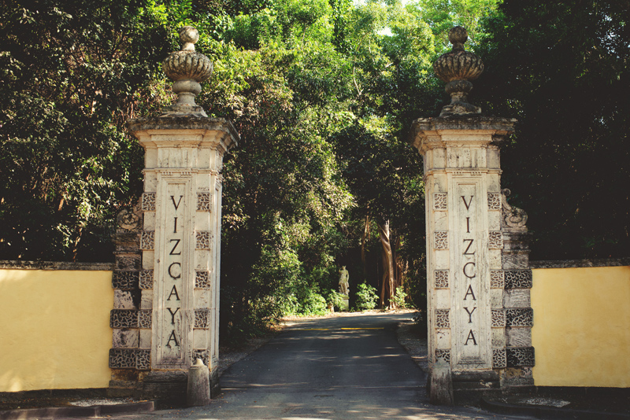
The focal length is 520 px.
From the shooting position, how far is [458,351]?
22.2 feet

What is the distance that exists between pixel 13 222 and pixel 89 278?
393 cm

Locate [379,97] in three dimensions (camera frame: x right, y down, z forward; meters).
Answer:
(1.80, -3.14, 14.48)

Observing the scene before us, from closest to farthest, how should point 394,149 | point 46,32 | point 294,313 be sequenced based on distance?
point 46,32 → point 394,149 → point 294,313

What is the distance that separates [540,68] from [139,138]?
27.8 ft

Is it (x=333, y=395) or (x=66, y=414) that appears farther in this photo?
(x=333, y=395)

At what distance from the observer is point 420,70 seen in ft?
45.8

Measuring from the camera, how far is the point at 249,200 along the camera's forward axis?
1323cm

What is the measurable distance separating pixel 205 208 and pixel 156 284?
3.90 ft

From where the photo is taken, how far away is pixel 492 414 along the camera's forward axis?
612 centimetres

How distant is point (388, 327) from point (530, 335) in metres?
12.2

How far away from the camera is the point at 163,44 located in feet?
35.8

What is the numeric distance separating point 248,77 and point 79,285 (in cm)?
756

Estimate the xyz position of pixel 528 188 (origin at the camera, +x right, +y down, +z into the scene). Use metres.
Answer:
(4.37, -0.44, 10.70)

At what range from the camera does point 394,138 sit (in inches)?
544

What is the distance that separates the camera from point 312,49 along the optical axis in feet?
60.6

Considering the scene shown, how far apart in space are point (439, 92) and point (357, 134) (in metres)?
2.35

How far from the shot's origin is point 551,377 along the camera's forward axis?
679 centimetres

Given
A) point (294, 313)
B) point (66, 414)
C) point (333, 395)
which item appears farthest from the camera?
point (294, 313)

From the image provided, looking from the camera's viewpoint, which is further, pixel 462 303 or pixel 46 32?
pixel 46 32

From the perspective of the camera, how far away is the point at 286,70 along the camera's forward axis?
14.7 metres

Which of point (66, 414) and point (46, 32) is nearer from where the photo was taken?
point (66, 414)

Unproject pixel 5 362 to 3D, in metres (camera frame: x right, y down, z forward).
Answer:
(-3.95, 1.94, 6.64)
